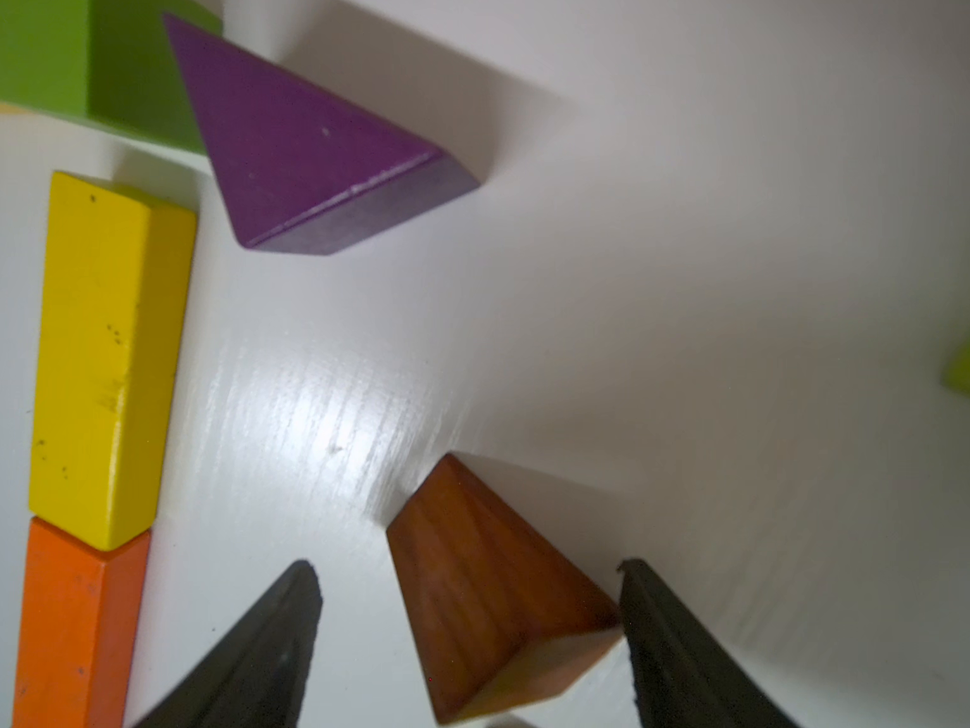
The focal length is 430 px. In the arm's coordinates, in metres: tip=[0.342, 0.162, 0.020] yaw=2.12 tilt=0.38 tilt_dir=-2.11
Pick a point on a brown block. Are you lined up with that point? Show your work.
Brown block: at (514, 623)
Spot straight below the gripper: (465, 588)
Offset right in the image ≈ 0.011 m
Offset up in the image ≈ 0.003 m
Image right, in the arm's axes = (cos(yaw), sin(yaw)) = (cos(2.12), sin(2.12)) = (-0.522, 0.853)
Image up, in the arm's axes = (-sin(yaw), cos(yaw)) = (-0.853, -0.522)
Move = offset right × image right + offset up × image up = 0.011 × (-0.522, 0.853) + 0.003 × (-0.853, -0.522) = (-0.008, 0.008) m
New position = tip + move = (0.342, 0.162) + (-0.008, 0.008) = (0.334, 0.170) m
Length of the move = √((-0.008)² + 0.008²) = 0.011 m
Lined up (within 0.02 m)? 0.011 < 0.02, so yes
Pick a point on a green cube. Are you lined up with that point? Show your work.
Green cube: at (67, 45)
Spot straight below the gripper: (465, 588)
Offset right in the image ≈ -0.074 m
Offset up in the image ≈ 0.104 m
Image right, in the arm's axes = (cos(yaw), sin(yaw)) = (cos(2.12), sin(2.12)) = (-0.522, 0.853)
Image up, in the arm's axes = (-sin(yaw), cos(yaw)) = (-0.853, -0.522)
Move = offset right × image right + offset up × image up = -0.074 × (-0.522, 0.853) + 0.104 × (-0.853, -0.522) = (-0.050, -0.117) m
New position = tip + move = (0.342, 0.162) + (-0.050, -0.117) = (0.292, 0.045) m
Length of the move = √((-0.050)² + (-0.117)²) = 0.127 m
Lined up (within 0.02 m)? 0.127 ≥ 0.02, so no
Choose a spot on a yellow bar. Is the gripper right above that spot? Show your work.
Yellow bar: at (121, 238)
Spot straight below the gripper: (465, 588)
Offset right in the image ≈ -0.084 m
Offset up in the image ≈ 0.072 m
Image right, in the arm's axes = (cos(yaw), sin(yaw)) = (cos(2.12), sin(2.12)) = (-0.522, 0.853)
Image up, in the arm's axes = (-sin(yaw), cos(yaw)) = (-0.853, -0.522)
Move = offset right × image right + offset up × image up = -0.084 × (-0.522, 0.853) + 0.072 × (-0.853, -0.522) = (-0.018, -0.109) m
New position = tip + move = (0.342, 0.162) + (-0.018, -0.109) = (0.324, 0.053) m
Length of the move = √((-0.018)² + (-0.109)²) = 0.110 m
Lined up (within 0.02 m)? 0.110 ≥ 0.02, so no
